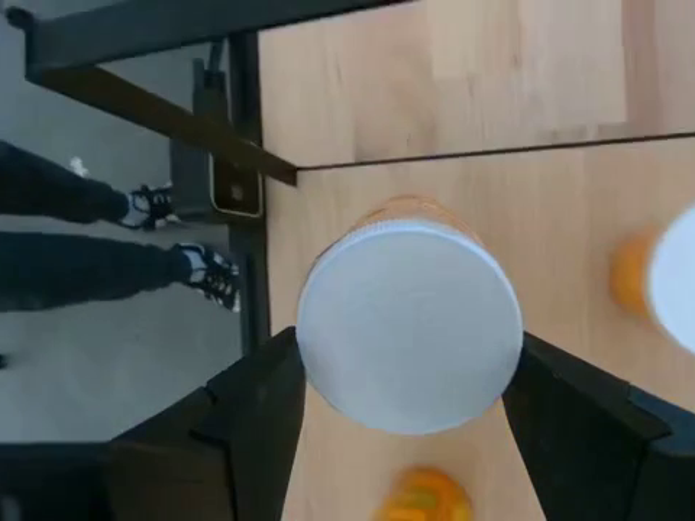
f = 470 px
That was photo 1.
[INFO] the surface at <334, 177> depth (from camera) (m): 0.218
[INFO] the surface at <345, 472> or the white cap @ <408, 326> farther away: surface at <345, 472>
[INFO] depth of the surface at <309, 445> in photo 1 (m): 0.221
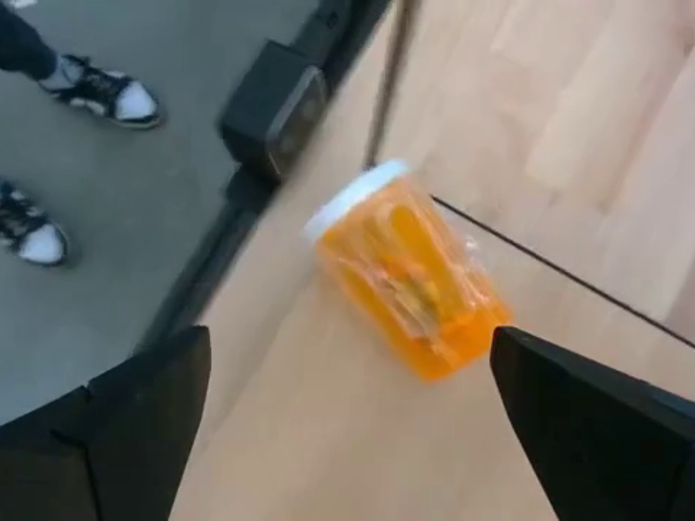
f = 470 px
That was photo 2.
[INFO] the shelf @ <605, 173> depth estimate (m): 0.240
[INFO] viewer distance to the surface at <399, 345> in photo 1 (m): 0.085
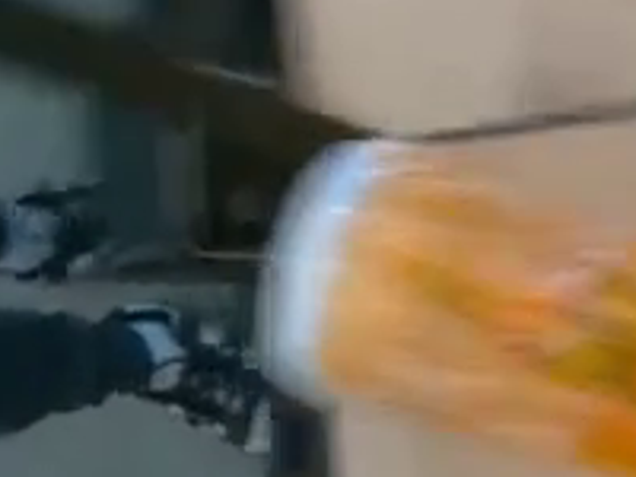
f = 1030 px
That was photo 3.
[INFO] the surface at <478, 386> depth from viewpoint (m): 0.148
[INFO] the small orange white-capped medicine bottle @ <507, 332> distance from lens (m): 0.145
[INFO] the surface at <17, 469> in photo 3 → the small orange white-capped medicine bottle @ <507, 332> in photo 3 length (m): 1.237
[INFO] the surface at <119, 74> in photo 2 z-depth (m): 1.036
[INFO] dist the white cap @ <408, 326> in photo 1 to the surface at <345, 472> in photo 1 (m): 0.156
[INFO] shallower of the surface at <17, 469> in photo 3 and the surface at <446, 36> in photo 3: surface at <446, 36> in photo 3
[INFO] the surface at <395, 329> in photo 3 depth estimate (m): 0.152
